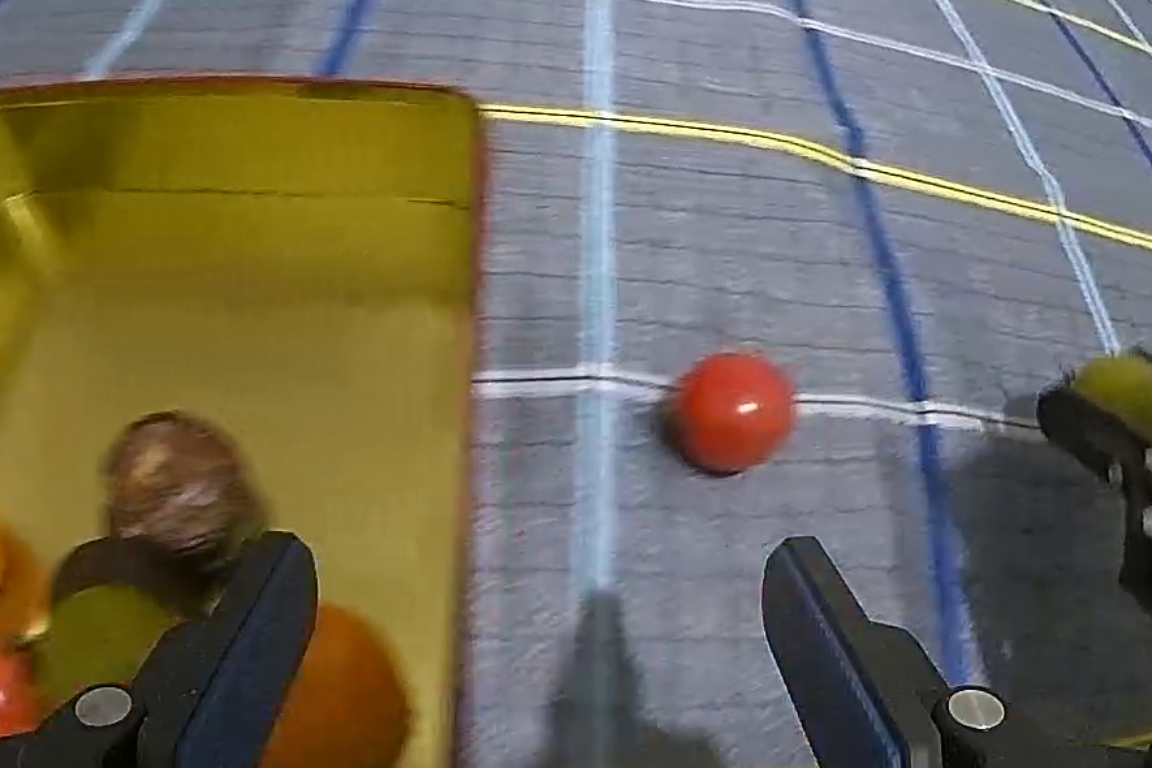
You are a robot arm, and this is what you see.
To get to the gold tin tray @ column 94, row 255, must the red tomato @ column 730, row 414 move right or left in the picture?
Options: left | right
-> left
Is the red tomato @ column 730, row 414 under 70 millimeters across?
Options: No | Yes
-> Yes
In the image, is the gold tin tray @ column 94, row 255 down or up with respect to the red tomato @ column 730, row 414?
Options: up | down
-> up
